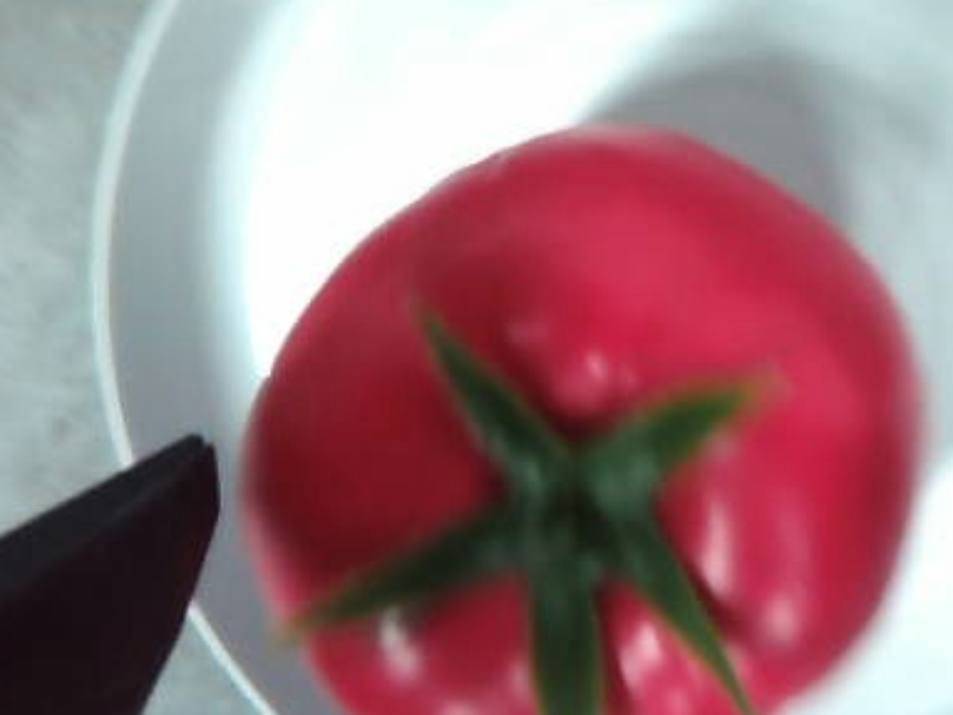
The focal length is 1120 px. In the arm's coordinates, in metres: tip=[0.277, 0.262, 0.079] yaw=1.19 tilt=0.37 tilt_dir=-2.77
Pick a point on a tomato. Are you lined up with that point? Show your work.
Tomato: at (589, 455)
Going straight down, the gripper lands at: (636, 469)
Error right in the image: about -0.002 m
Error up in the image: about 0.005 m
Image right, in the arm's axes = (cos(yaw), sin(yaw)) = (cos(1.19), sin(1.19)) = (0.372, 0.928)
Image up, in the arm's axes = (-sin(yaw), cos(yaw)) = (-0.928, 0.372)
Move = error right * image right + error up * image up = -0.002 * (0.372, 0.928) + 0.005 * (-0.928, 0.372) = (-0.005, 0.000) m
New position = tip + move = (0.277, 0.262) + (-0.005, 0.000) = (0.272, 0.262) m
Length of the move = sqrt((-0.005)^2 + 0.000^2) = 0.005 m
Lined up (within 0.02 m)? 0.005 < 0.02, so yes
